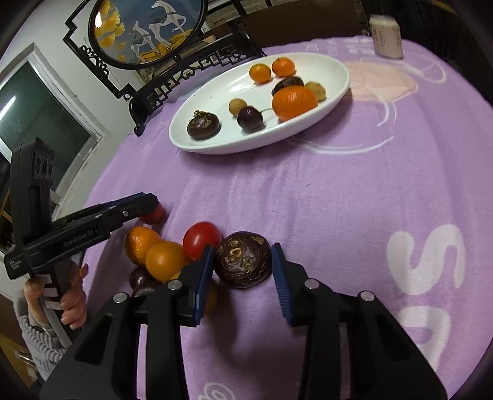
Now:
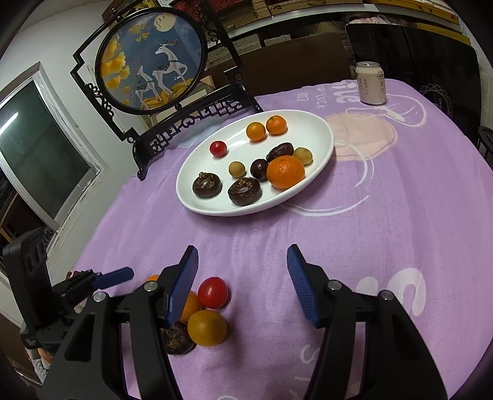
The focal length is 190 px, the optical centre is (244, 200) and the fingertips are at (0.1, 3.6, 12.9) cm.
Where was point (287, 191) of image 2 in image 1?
[296, 118]
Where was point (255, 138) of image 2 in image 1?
[259, 80]
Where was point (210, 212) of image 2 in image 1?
[204, 147]
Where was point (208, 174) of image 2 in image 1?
[205, 113]
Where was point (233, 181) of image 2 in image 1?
[234, 120]
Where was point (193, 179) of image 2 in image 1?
[188, 120]
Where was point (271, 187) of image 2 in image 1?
[277, 121]
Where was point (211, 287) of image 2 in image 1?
[199, 235]
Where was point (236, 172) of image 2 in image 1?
[236, 109]
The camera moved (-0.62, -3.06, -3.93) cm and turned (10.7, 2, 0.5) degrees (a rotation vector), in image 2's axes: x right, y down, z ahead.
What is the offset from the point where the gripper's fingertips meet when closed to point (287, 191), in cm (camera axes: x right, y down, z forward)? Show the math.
Same point in image 1: (296, 118)
Lens distortion: too large to triangulate
Depth by eye ≈ 19.0 cm
Right of the camera = (x − centre x) × depth ÷ focal length = (287 − 244) × 19.0 ÷ 190 = 4.3 cm
Down from the camera = (y − centre y) × depth ÷ focal length = (191 − 200) × 19.0 ÷ 190 = -0.9 cm
From the fingertips = (right, down, depth) − fingertips = (4.3, -0.9, 19.0) − (0.1, 3.6, 12.9) = (4.2, -4.5, 6.1) cm
Is that point where the fingertips would close? no
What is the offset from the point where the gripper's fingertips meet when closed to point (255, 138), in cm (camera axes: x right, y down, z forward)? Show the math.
Same point in image 1: (259, 80)
Lens distortion: too large to triangulate
Depth by eye ≈ 33.2 cm
Right of the camera ≈ 2.1 cm
Down from the camera ≈ -11.2 cm
From the fingertips = (right, down, depth) − fingertips = (2.1, -11.2, 33.2) − (0.1, 3.6, 12.9) = (2.0, -14.8, 20.3) cm
Is that point where the fingertips would close? no
